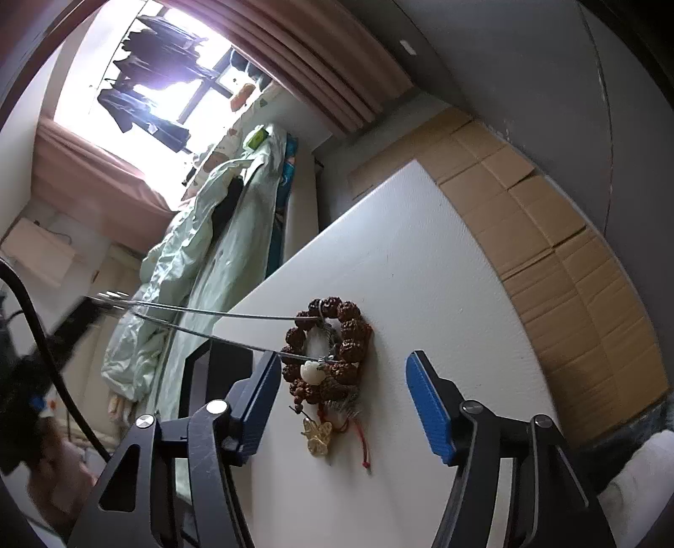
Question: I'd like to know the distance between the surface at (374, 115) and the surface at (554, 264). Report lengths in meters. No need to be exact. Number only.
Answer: 1.29

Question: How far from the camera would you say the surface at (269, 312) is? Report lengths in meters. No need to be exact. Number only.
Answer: 0.31

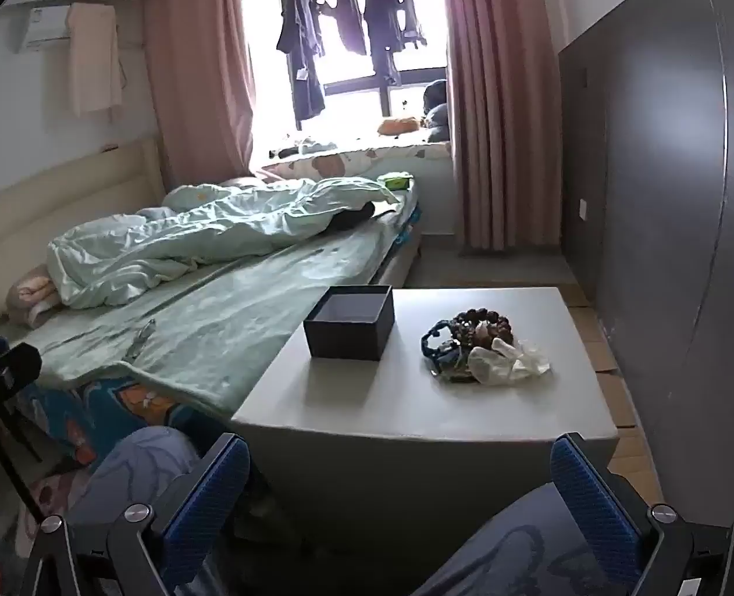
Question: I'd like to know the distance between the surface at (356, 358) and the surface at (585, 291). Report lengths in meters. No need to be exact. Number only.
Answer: 1.29

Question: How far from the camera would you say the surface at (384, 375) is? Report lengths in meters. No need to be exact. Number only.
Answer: 0.43

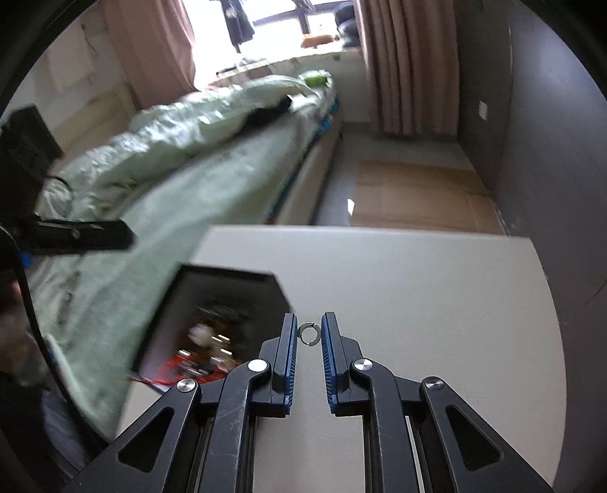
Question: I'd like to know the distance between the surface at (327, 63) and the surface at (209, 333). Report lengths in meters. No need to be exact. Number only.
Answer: 1.60

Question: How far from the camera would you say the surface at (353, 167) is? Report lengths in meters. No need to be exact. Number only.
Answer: 1.15

